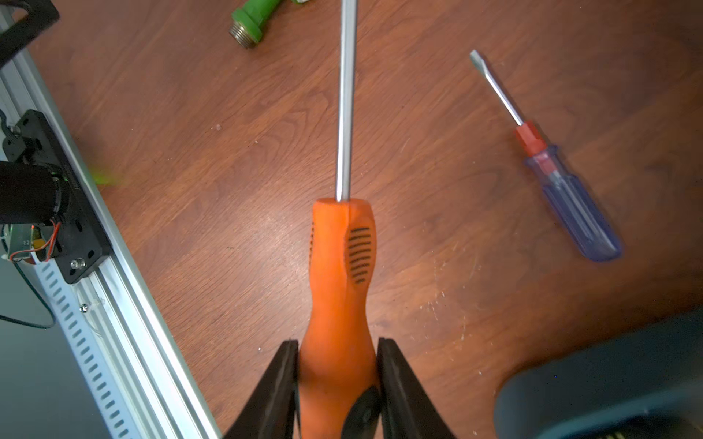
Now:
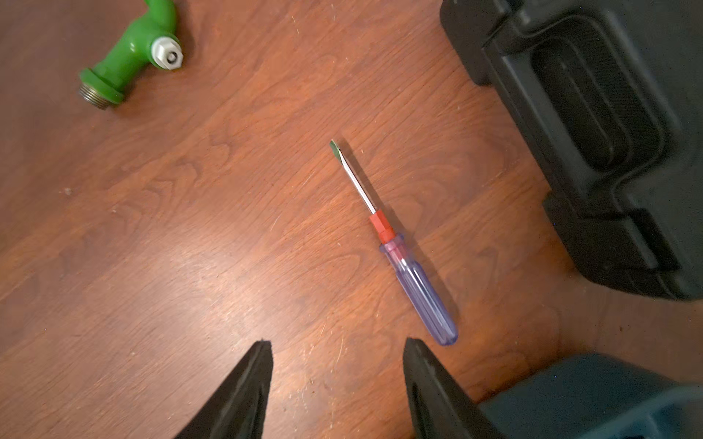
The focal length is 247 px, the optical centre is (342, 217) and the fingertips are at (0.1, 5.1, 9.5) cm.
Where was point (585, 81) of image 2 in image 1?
out of view
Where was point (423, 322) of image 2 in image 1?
[572, 240]
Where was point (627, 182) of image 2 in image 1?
out of view
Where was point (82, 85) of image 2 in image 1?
[233, 24]
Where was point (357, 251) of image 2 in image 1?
[494, 169]
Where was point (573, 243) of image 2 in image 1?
out of view
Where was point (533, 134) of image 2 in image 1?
out of view
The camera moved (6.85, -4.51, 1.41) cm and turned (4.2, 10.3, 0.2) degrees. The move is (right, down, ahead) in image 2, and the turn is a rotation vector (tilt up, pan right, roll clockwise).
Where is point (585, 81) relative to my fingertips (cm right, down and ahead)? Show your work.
In image 1: out of view, so can't triangulate
Depth by eye ≈ 14.9 cm
Right of the camera ≈ 14.8 cm
Down from the camera ≈ -7.7 cm
Offset = (right, down, depth) − fingertips = (14.8, -7.7, 14.9) − (0.1, 5.1, 9.5) = (14.7, -12.8, 5.4) cm
If I closed now, would that point be between the fingertips? no
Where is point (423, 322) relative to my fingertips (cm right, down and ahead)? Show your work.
In image 1: (572, 240)
Lens distortion: small
Without the rotation = (572, 240) rotated by (-4.2, -10.3, -0.2) degrees = (502, 254)
Disparity in x = 502 − 423 = 79 px
Pixels from centre = 502 − 342 = 160 px
Depth = (focal length × move right − pixels from centre × move ahead) / disparity = (247 × 6.85 − 160 × 1.41) / 79 = (1691.95 − 225.6) / 79 = 1466.35 / 79 = 18.6 cm
Right of the camera ≈ 6.1 cm
Down from the camera ≈ 7.4 cm
Offset = (right, down, depth) − fingertips = (6.1, 7.4, 18.6) − (0.1, 5.1, 9.5) = (6.0, 2.3, 9.1) cm
If I closed now, would that point be between the fingertips? no
